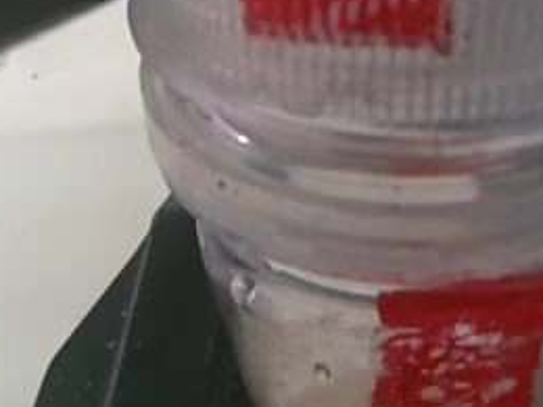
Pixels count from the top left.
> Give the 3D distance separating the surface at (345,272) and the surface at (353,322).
They're about 4 mm apart.
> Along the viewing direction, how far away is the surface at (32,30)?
Estimated at 65 mm.
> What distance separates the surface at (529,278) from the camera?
Roughly 55 mm from the viewpoint.
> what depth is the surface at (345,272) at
It's roughly 55 mm from the lens.
